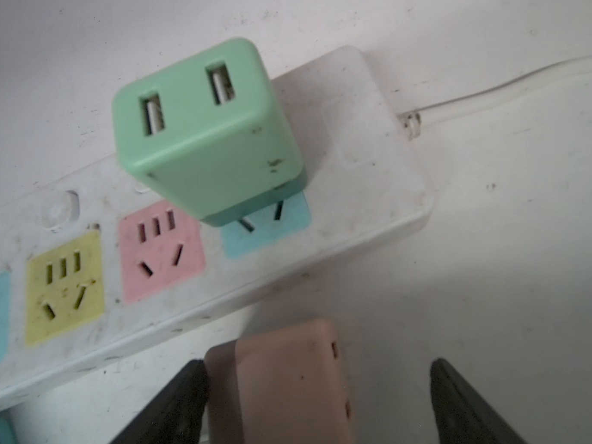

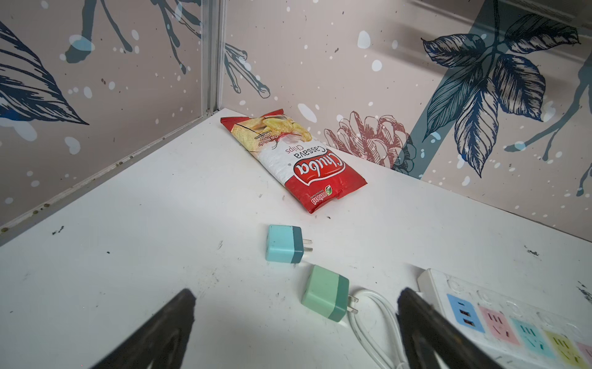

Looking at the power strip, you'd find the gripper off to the left in this shot.
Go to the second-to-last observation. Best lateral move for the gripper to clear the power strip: right.
